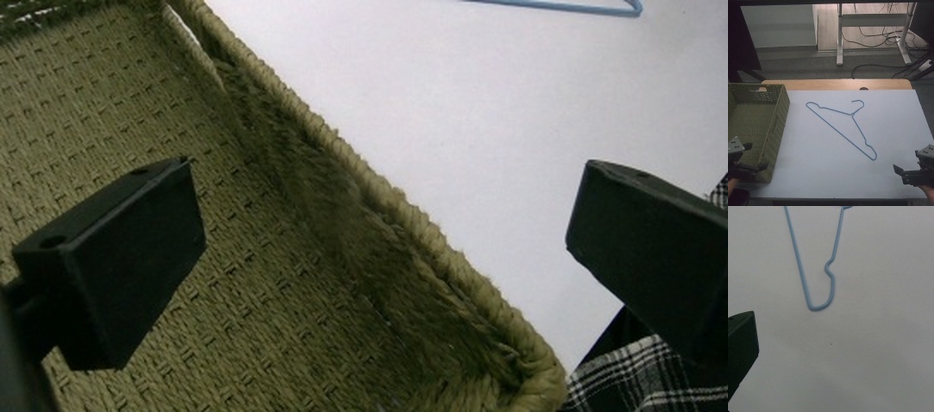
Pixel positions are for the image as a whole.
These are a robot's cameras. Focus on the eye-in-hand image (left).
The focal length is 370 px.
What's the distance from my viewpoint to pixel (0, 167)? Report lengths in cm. 22 centimetres
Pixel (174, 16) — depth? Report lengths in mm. 195 millimetres
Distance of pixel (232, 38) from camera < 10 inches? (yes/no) Yes
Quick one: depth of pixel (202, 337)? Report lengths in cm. 19 centimetres
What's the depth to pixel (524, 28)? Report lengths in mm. 326 millimetres
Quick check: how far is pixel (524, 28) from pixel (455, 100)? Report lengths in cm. 12 centimetres
